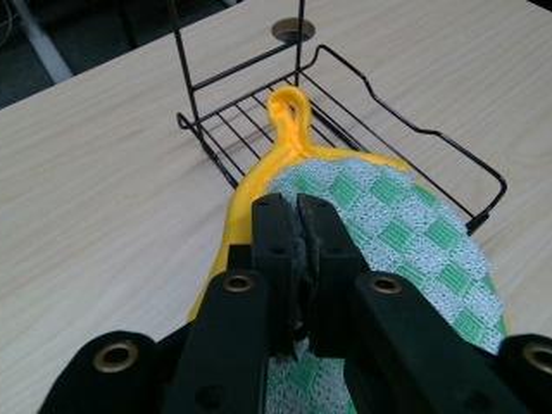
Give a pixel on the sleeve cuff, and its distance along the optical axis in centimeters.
Not in frame.

Report the depth value at pixel column 394, row 95. [centimeters]
36.8

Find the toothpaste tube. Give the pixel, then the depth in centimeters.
Not in frame.

Depth comparison between pixel column 285, row 390 and pixel column 370, row 38: which is farther?
pixel column 370, row 38

Need depth of the round pot holder at column 394, row 233 from the camera. [centimeters]
14.3

